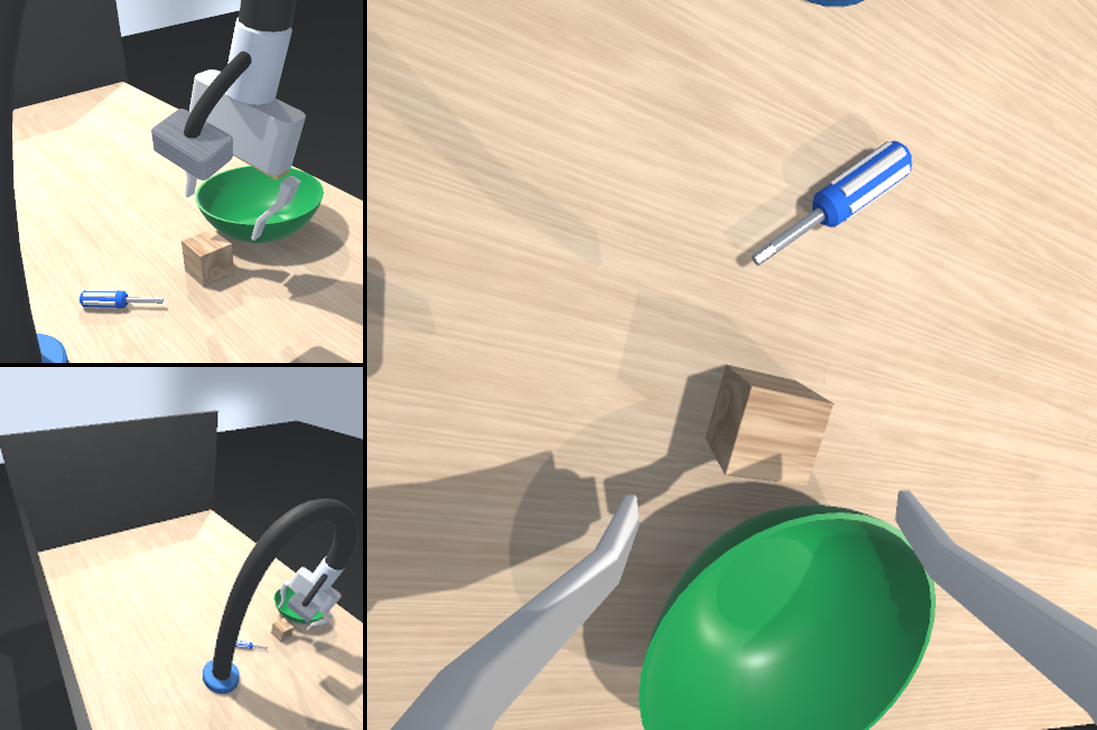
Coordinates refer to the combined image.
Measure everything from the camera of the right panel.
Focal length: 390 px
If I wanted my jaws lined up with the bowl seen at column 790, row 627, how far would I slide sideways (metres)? Right 0.024 m.
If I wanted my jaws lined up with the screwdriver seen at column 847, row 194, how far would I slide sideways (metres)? Right 0.040 m.
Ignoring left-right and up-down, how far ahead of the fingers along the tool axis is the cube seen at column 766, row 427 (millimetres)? 40 mm.
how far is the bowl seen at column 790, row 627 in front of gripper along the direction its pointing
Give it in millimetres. 74 mm.
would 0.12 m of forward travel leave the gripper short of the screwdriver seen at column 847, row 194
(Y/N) N.
